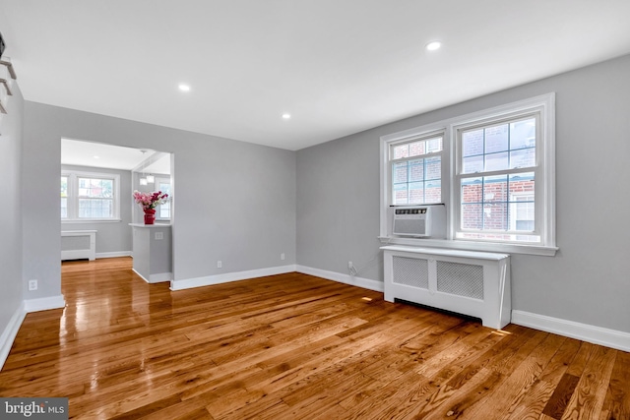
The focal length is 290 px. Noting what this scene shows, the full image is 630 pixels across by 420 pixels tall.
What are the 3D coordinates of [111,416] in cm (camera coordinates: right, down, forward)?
(-111, 113, 159)

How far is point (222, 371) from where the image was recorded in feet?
6.83

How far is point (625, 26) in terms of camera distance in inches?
80.1

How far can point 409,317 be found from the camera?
3193 mm

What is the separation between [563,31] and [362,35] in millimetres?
1436

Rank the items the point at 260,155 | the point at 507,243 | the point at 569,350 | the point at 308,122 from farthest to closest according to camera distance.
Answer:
the point at 260,155
the point at 308,122
the point at 507,243
the point at 569,350

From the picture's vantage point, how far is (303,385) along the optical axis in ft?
6.27

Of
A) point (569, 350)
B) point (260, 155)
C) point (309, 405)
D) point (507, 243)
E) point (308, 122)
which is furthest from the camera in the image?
point (260, 155)

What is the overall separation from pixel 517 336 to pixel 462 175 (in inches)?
69.3

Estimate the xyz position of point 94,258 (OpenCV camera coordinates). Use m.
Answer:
(-5.63, 1.23, 7.44)

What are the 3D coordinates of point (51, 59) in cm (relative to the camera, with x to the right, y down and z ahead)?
(-221, -126, 244)

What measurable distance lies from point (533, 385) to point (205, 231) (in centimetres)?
433

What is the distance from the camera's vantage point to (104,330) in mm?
2809

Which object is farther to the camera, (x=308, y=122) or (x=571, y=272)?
(x=308, y=122)

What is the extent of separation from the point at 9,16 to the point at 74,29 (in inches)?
13.3

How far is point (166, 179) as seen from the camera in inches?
333

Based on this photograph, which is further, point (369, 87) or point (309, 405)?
point (369, 87)

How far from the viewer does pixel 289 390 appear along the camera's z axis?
73.1 inches

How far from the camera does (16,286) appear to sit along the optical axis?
9.52 ft

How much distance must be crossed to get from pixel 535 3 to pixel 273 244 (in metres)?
4.71

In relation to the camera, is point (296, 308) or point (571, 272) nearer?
point (571, 272)

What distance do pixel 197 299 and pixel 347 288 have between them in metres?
2.15

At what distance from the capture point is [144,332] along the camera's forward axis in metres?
2.76
